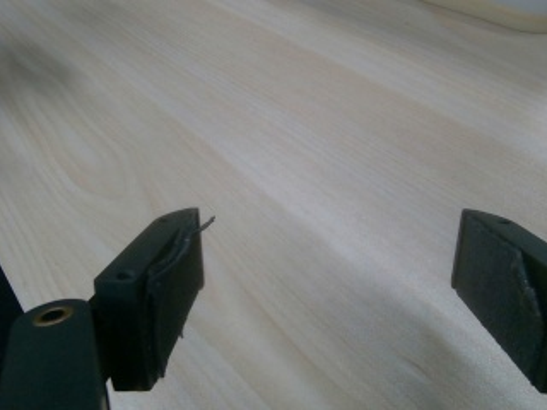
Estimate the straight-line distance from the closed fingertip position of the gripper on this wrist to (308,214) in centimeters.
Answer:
3.7

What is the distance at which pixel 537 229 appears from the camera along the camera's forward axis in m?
0.124

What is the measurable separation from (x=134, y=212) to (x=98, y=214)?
1.9 cm

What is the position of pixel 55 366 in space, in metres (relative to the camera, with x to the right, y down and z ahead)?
(-0.031, 0.023, 0.055)

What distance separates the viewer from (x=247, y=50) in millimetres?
208

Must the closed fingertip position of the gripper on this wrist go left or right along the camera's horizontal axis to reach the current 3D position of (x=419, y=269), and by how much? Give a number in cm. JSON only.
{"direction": "right", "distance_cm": 3.6}

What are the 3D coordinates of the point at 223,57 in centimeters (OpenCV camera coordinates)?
(-2.8, -8.3, 20.9)

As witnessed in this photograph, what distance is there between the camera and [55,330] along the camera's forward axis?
2.45 inches

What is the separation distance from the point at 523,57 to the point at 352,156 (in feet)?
0.308

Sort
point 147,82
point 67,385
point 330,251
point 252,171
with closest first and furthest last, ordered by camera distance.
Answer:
point 67,385
point 330,251
point 252,171
point 147,82

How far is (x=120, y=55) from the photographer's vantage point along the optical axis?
0.230m

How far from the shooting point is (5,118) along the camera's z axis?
0.226 meters

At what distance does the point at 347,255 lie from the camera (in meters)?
0.136

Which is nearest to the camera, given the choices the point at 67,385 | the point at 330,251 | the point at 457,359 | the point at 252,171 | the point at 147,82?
the point at 67,385

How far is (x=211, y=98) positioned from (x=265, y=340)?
126mm

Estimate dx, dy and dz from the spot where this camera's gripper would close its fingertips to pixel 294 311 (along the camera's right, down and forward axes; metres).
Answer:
(-0.007, 0.029, 0.019)

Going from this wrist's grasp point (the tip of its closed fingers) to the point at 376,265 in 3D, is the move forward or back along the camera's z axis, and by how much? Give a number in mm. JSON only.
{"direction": "forward", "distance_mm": 20}

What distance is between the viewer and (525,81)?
15.7 centimetres

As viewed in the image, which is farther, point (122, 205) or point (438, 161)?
point (122, 205)

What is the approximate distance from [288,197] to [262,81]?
0.242ft

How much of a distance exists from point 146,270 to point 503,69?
175 mm

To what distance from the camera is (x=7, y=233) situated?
0.181m

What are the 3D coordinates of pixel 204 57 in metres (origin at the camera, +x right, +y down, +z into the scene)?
(-0.039, -0.084, 0.212)

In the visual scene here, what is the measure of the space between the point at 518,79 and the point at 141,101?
18.6 centimetres

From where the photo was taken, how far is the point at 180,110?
195 millimetres

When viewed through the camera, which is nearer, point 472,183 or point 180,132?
point 472,183
